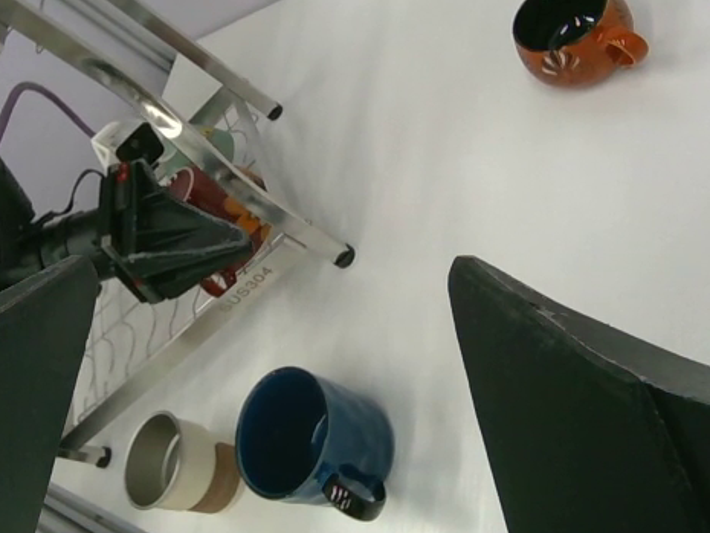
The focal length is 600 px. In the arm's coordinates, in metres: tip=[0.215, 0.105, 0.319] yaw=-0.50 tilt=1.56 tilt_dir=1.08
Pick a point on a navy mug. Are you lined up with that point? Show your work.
Navy mug: pixel (304, 432)
Spot straight below the gripper: (651, 484)
Gap right in the picture ≈ -0.233 m
Gap up in the picture ≈ 0.071 m
Picture right, in the arm's axes = (cos(yaw), sin(yaw)) = (cos(-0.50), sin(-0.50)) = (0.878, -0.479)
Picture up, in the arm's axes = (-sin(yaw), cos(yaw)) = (0.479, 0.878)
Move = gap right × picture right + gap up × picture up = -0.233 × (0.878, -0.479) + 0.071 × (0.479, 0.878) = (-0.171, 0.174) m
New position = tip + move = (0.215, 0.105) + (-0.171, 0.174) = (0.044, 0.279) m
Length of the move = √((-0.171)² + 0.174²) = 0.244 m
Lined up (within 0.02 m)? 0.244 ≥ 0.02, so no
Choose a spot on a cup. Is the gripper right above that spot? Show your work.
Cup: pixel (571, 8)
Spot straight below the gripper: (651, 484)
Gap right in the picture ≈ 0.075 m (measured in the arm's xy plane; from this camera angle, the point appears left of the landing spot)
Gap up in the picture ≈ 0.332 m
Picture right, in the arm's axes = (cos(yaw), sin(yaw)) = (cos(-0.50), sin(-0.50)) = (0.878, -0.479)
Picture up, in the arm's axes = (-sin(yaw), cos(yaw)) = (0.479, 0.878)
Move = gap right × picture right + gap up × picture up = 0.075 × (0.878, -0.479) + 0.332 × (0.479, 0.878) = (0.225, 0.256) m
New position = tip + move = (0.215, 0.105) + (0.225, 0.256) = (0.440, 0.361) m
Length of the move = √(0.225² + 0.256²) = 0.341 m
Lined up (within 0.02 m)? 0.341 ≥ 0.02, so no
